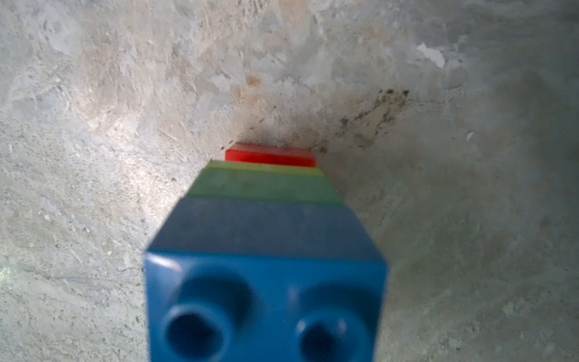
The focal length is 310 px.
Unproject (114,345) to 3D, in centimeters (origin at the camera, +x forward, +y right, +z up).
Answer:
(13.9, -8.3, -7.2)

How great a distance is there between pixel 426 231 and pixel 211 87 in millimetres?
99

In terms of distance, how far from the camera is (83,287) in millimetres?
132

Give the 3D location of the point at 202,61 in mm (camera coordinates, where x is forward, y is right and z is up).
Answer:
(112, -33, 42)

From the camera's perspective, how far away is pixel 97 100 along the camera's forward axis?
0.370 feet

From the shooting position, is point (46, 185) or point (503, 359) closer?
point (46, 185)

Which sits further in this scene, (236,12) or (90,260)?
(90,260)

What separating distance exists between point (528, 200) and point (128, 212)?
15.7 centimetres

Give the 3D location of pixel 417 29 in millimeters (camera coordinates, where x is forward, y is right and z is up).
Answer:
(114, 44, 50)

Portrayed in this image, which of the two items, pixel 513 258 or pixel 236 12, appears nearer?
pixel 236 12

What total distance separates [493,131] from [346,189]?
5.5 cm

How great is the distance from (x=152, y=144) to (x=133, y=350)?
0.304 ft

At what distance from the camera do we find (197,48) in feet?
0.363

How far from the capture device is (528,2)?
11.4 centimetres

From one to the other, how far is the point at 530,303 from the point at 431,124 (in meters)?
0.080

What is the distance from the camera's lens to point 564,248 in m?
0.137

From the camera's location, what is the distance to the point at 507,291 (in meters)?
0.140

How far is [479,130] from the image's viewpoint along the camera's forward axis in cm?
12.4

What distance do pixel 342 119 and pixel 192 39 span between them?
0.205ft

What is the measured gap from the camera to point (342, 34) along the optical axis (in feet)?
0.370

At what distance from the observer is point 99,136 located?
4.57 inches
